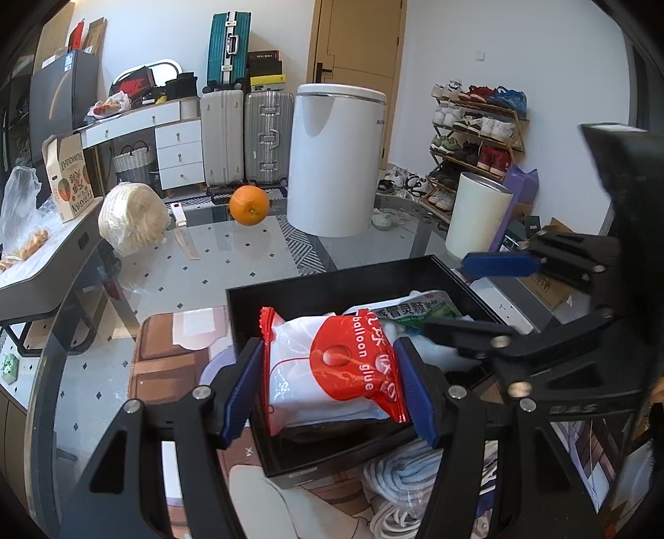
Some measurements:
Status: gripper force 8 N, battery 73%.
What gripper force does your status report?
8 N

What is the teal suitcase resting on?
The teal suitcase is on top of a grey suitcase.

At what distance from the camera does the white bin at pixel (x=335, y=158) appear, in millimetres?
316

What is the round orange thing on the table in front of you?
An orange

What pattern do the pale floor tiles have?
Small dark diamonds

How far off is the black box at pixel (x=332, y=286) from whoever took this picture, in millimetres?
187

